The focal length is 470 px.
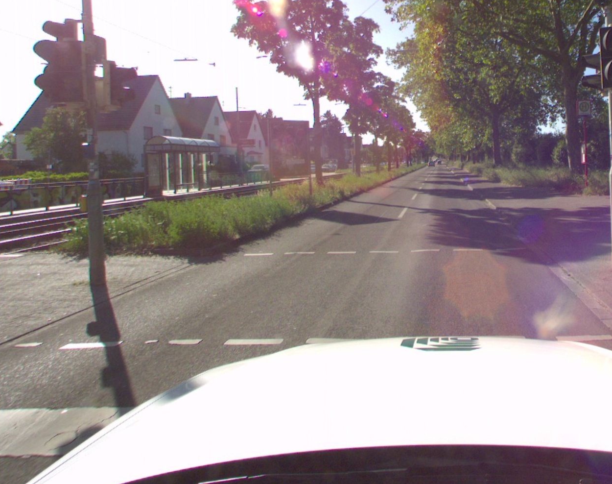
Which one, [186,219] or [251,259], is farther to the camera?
[186,219]

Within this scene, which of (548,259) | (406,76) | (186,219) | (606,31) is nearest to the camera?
(606,31)

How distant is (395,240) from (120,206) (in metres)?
15.2

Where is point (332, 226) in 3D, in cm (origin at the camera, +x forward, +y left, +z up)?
(1161, -70, 36)

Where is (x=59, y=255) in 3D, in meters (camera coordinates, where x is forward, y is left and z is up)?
(9.31, 3.82, -0.12)

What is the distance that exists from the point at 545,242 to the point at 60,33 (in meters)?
7.78

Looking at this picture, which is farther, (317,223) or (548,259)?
(317,223)

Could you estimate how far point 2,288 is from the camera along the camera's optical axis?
718 centimetres

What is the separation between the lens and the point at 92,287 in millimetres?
7084

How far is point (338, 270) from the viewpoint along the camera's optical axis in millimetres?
6882

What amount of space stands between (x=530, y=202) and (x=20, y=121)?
180 feet

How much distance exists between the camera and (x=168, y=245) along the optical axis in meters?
9.28

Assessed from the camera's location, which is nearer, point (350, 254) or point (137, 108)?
point (350, 254)

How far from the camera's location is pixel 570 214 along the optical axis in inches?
402

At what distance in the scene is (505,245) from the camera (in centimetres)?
780

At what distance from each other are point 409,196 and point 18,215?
13.6 m

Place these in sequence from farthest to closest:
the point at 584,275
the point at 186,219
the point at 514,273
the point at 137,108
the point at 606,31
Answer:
the point at 137,108
the point at 186,219
the point at 514,273
the point at 584,275
the point at 606,31

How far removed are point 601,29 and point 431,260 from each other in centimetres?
393

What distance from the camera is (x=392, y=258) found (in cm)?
743

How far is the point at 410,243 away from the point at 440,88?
81.1 ft

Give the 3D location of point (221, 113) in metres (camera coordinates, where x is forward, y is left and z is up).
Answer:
(70.32, 11.26, 17.89)

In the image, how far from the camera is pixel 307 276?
6.79m

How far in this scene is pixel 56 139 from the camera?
4564 cm
